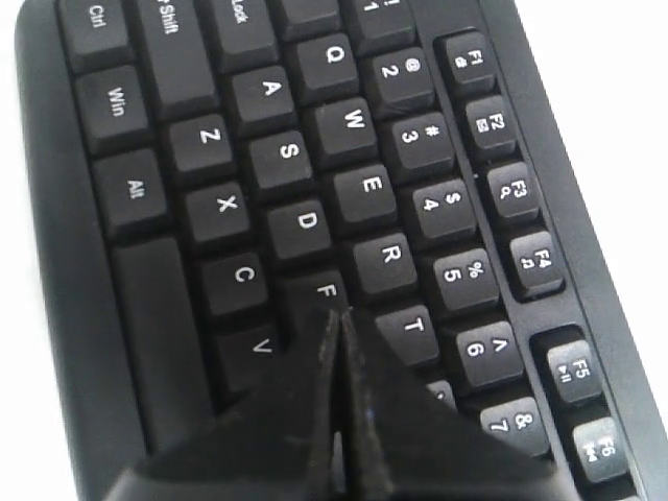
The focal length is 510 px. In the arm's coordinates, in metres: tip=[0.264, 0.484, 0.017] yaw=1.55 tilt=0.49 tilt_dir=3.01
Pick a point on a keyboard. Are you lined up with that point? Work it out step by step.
Keyboard: pixel (248, 164)
Going straight down, the gripper lands at: (337, 370)
Error right in the image ≈ -0.024 m
Error up in the image ≈ 0.052 m
Image right, in the arm's axes = (cos(yaw), sin(yaw)) = (cos(1.55), sin(1.55)) = (0.021, 1.000)
Image up, in the arm's axes = (-sin(yaw), cos(yaw)) = (-1.000, 0.021)
Move = error right × image right + error up × image up = -0.024 × (0.021, 1.000) + 0.052 × (-1.000, 0.021) = (-0.053, -0.023) m
New position = tip + move = (0.264, 0.484) + (-0.053, -0.023) = (0.211, 0.461) m
Distance to move = √((-0.053)² + (-0.023)²) = 0.058 m
Lined up (within 0.02 m)? 0.058 ≥ 0.02, so no
